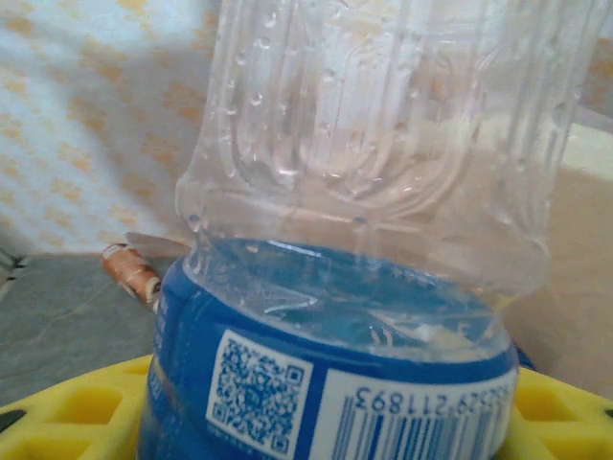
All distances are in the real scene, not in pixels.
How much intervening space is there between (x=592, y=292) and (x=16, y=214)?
33.65 inches

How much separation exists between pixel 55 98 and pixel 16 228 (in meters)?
0.394

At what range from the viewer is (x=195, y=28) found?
36.7 cm

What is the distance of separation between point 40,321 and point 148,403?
2.427 feet

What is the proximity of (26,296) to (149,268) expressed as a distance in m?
0.280

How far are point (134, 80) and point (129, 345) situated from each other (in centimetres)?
38.8

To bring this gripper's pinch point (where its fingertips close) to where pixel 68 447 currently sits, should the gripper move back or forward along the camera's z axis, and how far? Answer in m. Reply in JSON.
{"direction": "back", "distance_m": 0.040}

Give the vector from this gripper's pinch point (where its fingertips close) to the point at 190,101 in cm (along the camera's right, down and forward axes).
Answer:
(-14.0, -18.1, 34.0)

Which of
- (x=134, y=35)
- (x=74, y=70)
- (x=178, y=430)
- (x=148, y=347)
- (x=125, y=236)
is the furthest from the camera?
(x=125, y=236)

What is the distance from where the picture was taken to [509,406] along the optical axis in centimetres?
6.2

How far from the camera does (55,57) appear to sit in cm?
41.7

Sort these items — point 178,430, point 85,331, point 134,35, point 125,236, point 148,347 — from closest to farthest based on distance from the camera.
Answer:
point 178,430
point 134,35
point 148,347
point 85,331
point 125,236

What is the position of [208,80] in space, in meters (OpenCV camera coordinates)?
(-0.112, -0.160, 0.408)

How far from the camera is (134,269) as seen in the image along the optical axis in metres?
0.602

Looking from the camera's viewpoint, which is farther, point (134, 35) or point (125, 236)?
point (125, 236)

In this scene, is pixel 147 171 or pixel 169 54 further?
pixel 147 171

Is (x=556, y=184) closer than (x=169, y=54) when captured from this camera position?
Yes

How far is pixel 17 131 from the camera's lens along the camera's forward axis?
517mm

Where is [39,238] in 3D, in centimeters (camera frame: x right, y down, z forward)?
(-53.4, 2.2, 73.1)

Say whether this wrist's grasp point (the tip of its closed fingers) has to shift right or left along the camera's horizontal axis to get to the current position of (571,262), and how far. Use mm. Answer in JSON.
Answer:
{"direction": "right", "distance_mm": 208}

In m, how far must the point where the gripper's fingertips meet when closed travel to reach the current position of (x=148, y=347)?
0.551

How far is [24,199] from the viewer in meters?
0.639

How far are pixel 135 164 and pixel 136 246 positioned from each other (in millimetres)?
208

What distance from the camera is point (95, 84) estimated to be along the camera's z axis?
43.6cm

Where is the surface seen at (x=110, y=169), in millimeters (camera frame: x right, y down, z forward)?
(-293, -85, 545)

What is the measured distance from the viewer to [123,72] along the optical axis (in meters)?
0.418

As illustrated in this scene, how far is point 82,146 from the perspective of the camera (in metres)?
0.518
